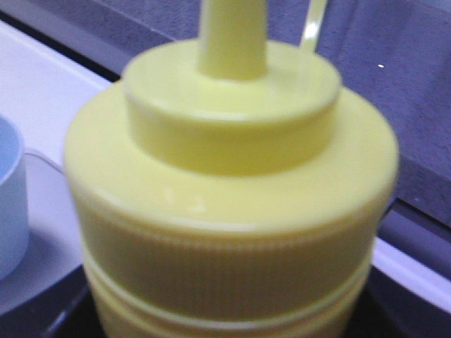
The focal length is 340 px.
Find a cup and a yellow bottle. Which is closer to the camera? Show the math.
Cup: pixel (13, 183), depth ~ 16.1 cm
Yellow bottle: pixel (232, 175), depth ~ 5.4 cm
Comparison: 5.4 < 16.1
Closer: yellow bottle
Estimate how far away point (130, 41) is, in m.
0.364
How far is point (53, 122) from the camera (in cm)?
34.8
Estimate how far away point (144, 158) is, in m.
0.057
